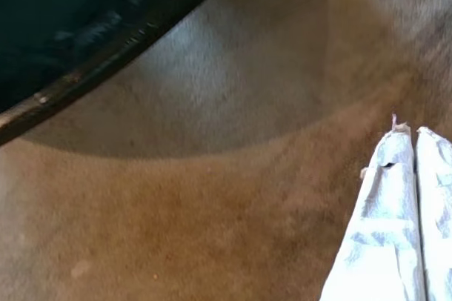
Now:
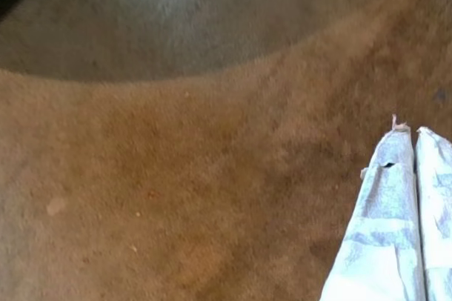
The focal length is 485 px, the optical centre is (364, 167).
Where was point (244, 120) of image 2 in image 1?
[257, 191]
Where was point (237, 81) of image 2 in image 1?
[253, 158]
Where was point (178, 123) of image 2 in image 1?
[199, 194]
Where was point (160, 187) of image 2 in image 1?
[178, 251]
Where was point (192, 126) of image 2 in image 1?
[211, 196]
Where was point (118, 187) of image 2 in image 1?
[139, 252]
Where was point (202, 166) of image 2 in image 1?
[217, 232]
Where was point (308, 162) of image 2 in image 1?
[312, 229]
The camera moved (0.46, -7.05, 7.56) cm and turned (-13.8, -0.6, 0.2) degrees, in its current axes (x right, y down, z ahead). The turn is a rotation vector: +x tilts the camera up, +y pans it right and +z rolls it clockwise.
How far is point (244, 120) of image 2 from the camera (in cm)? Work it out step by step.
Match in image 1: (257, 191)
Lens distortion: small
Without the rotation = (257, 191) rotated by (13.8, 0.6, -0.2) degrees = (260, 73)
Disparity in y = 73 - 120 = -47 px
Pixels from centre = 73 - 167 = -94 px
Depth = (focal length · move down - pixels from centre · move ahead) / disparity = (485 · (-7.05) - (-94) · 7.56) / (-47) = (-3419.25 - (-710.64)) / (-47) = -2708.61 / (-47) = 57.6 cm
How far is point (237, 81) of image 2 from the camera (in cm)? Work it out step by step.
Match in image 1: (253, 158)
Lens distortion: small
Without the rotation = (253, 158) rotated by (13.8, 0.6, -0.2) degrees = (254, 39)
Disparity in y = 39 - 81 = -42 px
Pixels from centre = 39 - 167 = -128 px
Depth = (focal length · move down - pixels from centre · move ahead) / disparity = (485 · (-7.05) - (-128) · 7.56) / (-42) = (-3419.25 - (-967.68)) / (-42) = -2451.57 / (-42) = 58.4 cm
